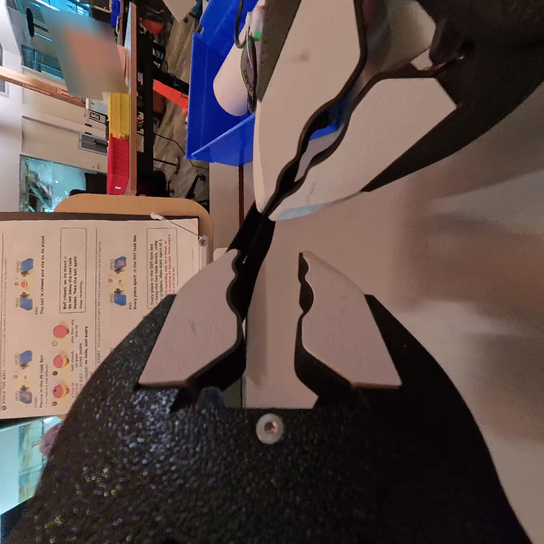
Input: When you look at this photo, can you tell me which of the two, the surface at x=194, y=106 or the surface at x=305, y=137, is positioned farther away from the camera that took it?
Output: Between the surface at x=194, y=106 and the surface at x=305, y=137, the greater distance from the camera belongs to the surface at x=194, y=106.
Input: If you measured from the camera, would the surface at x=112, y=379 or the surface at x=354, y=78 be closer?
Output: Looking at the surface at x=112, y=379 and the surface at x=354, y=78, the camera sits closer to the surface at x=112, y=379.
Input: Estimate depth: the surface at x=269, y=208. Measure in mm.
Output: Judging by eye, the surface at x=269, y=208 is 131 millimetres from the camera.
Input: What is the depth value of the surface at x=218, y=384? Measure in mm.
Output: The picture puts the surface at x=218, y=384 at a depth of 70 millimetres.
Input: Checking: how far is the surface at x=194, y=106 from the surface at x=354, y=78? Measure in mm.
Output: The straight-line distance between the surface at x=194, y=106 and the surface at x=354, y=78 is 449 millimetres.
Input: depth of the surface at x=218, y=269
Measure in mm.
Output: The z-distance from the camera to the surface at x=218, y=269 is 107 millimetres.
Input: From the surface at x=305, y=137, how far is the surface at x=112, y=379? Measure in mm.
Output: Between the surface at x=305, y=137 and the surface at x=112, y=379, the distance is 112 millimetres.
